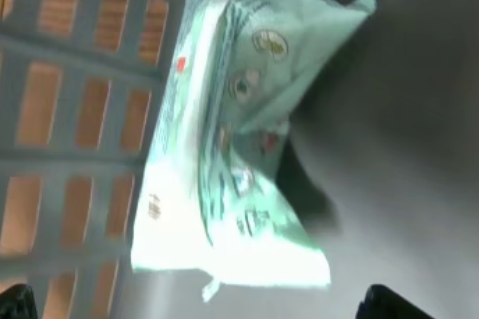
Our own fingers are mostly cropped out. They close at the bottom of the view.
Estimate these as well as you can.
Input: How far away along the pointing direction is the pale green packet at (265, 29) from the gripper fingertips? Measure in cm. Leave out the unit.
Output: 7.2
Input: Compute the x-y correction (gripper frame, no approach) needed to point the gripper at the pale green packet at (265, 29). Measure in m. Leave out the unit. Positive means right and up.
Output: 0.022, 0.044
